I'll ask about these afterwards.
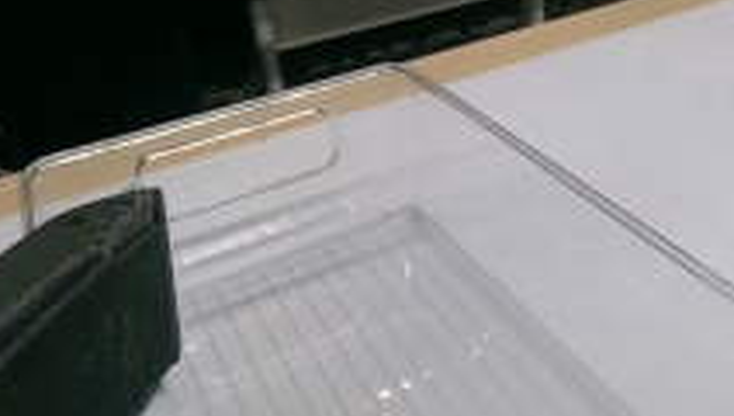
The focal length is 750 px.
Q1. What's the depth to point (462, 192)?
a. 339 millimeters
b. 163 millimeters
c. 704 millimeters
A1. a. 339 millimeters

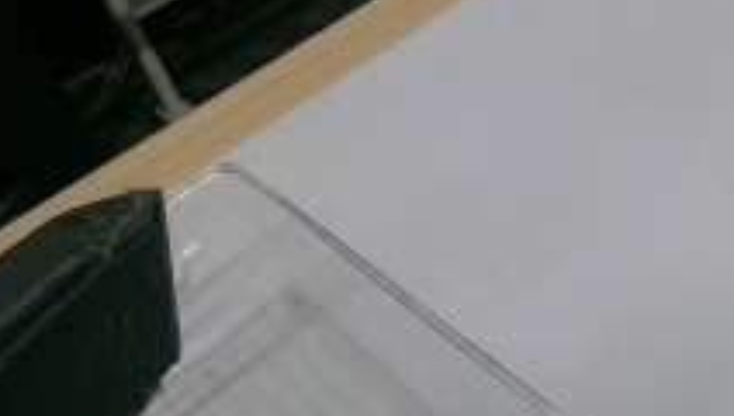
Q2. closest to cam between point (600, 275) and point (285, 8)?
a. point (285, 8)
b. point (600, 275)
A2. b. point (600, 275)

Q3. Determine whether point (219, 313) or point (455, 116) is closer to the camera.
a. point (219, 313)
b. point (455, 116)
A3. a. point (219, 313)

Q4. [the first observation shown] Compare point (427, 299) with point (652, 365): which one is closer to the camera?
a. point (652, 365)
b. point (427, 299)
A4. a. point (652, 365)

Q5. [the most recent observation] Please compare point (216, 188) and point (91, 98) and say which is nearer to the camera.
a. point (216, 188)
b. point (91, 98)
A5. a. point (216, 188)

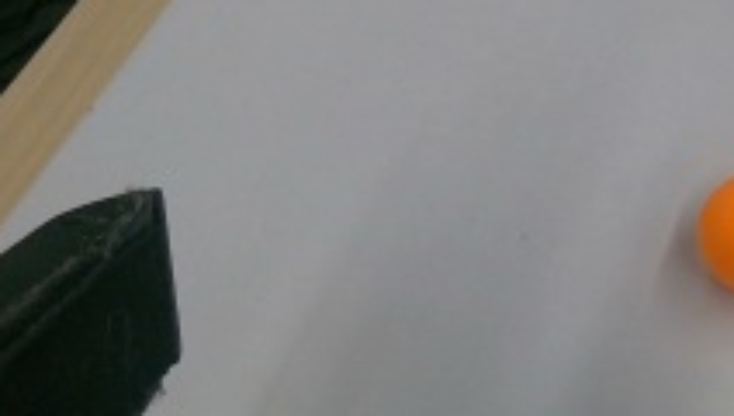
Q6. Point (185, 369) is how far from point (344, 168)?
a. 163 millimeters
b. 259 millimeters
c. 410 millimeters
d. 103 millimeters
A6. d. 103 millimeters

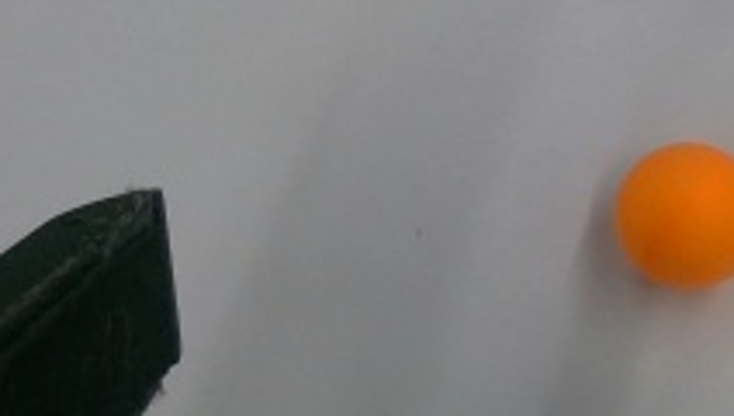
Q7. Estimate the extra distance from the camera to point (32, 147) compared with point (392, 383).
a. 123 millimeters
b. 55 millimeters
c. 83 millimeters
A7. c. 83 millimeters

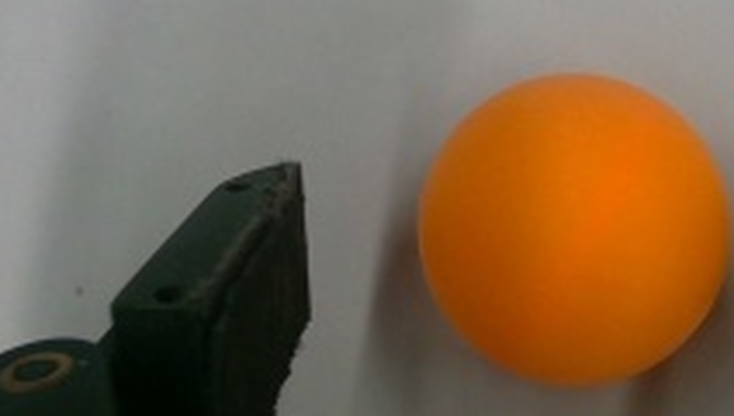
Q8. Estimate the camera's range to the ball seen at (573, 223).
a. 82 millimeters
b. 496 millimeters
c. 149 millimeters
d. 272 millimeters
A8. a. 82 millimeters

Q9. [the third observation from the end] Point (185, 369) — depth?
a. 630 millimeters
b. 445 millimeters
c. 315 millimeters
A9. c. 315 millimeters

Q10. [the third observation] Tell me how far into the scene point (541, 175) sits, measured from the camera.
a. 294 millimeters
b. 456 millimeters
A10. a. 294 millimeters

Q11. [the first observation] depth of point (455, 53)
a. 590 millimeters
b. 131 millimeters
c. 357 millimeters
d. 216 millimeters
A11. a. 590 millimeters

